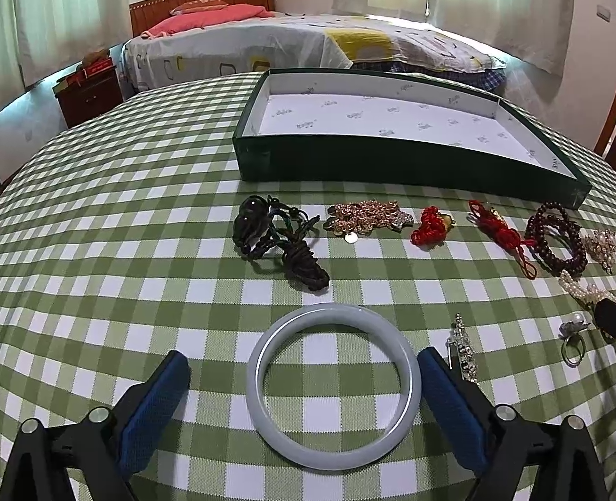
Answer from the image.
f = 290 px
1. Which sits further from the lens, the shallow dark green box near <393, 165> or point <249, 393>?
The shallow dark green box near <393, 165>
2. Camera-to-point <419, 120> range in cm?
About 28.3cm
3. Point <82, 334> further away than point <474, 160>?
No
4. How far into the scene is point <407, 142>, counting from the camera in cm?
About 16.8cm
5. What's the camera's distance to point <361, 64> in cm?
About 57.7cm
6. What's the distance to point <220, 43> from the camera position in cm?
About 71.6cm
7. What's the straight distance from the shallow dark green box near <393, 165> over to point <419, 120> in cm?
About 14.9cm
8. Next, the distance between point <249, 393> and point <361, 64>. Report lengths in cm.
About 70.7cm
